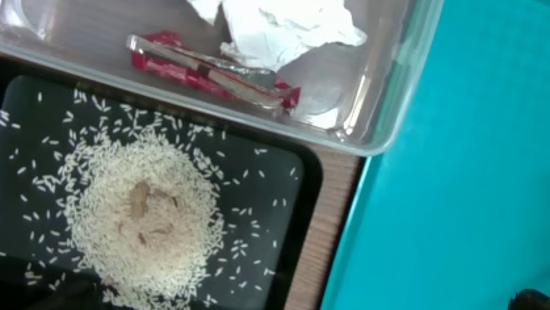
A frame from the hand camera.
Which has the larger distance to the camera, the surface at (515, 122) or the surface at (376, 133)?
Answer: The surface at (515, 122)
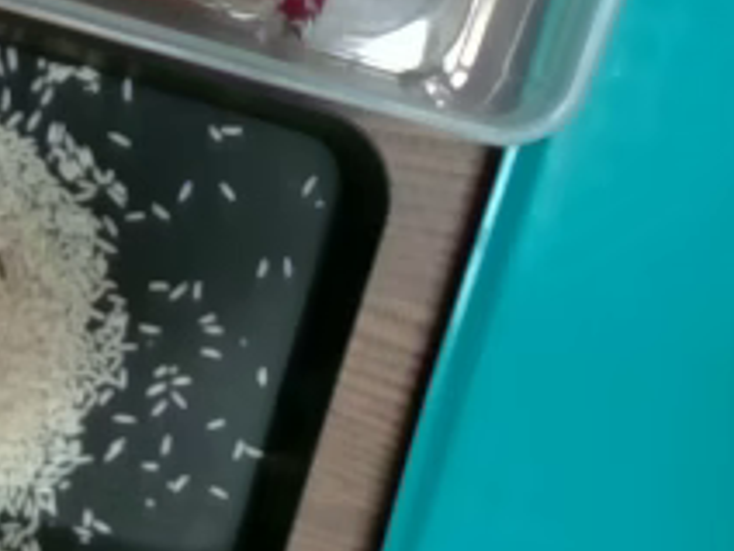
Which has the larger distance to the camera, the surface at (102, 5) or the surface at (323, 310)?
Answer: The surface at (323, 310)
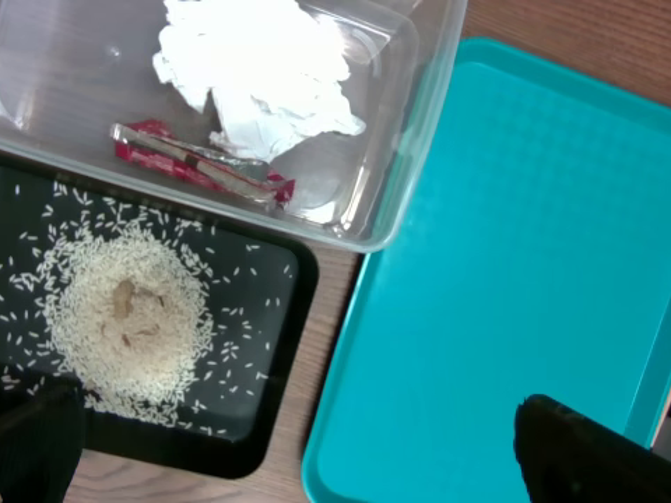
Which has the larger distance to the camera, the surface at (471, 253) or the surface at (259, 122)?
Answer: The surface at (471, 253)
